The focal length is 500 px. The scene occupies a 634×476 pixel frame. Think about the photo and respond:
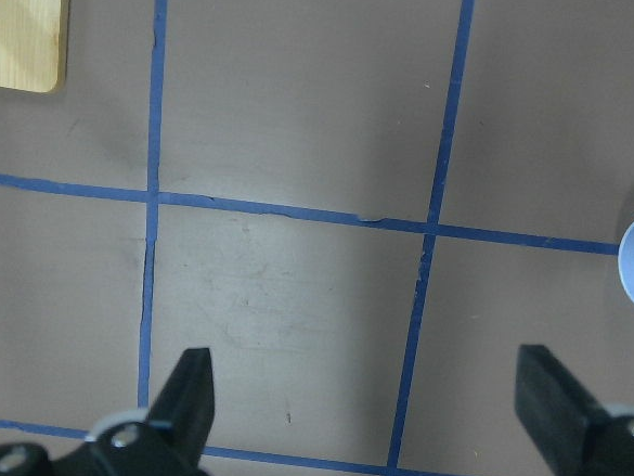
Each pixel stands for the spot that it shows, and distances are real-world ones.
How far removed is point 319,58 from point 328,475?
1.232 feet

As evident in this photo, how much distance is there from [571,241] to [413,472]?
25.4 cm

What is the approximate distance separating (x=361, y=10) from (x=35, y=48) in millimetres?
265

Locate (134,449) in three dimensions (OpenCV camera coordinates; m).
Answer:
(-0.033, 0.038, 0.090)

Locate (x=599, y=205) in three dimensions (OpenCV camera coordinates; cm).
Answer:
(24.0, -2.8, 42.3)

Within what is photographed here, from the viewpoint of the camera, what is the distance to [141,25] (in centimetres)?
41.1

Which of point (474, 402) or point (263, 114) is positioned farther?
point (474, 402)

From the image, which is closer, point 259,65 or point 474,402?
point 259,65

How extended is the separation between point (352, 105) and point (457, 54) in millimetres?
94

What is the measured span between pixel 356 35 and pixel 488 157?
0.149 metres

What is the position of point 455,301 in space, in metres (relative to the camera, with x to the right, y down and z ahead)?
(0.122, 0.056, 0.440)

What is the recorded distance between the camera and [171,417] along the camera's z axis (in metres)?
0.104

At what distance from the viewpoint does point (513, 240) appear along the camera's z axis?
1.411 feet

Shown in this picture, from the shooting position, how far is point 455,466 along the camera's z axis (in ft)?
1.527

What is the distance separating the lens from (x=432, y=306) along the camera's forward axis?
442 millimetres

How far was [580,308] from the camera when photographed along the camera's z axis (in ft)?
1.435

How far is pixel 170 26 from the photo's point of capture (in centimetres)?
41.1

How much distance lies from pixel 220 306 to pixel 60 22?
26.5cm

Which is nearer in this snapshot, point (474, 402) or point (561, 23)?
point (561, 23)

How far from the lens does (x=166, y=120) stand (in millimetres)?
423

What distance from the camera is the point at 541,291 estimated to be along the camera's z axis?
43.6cm
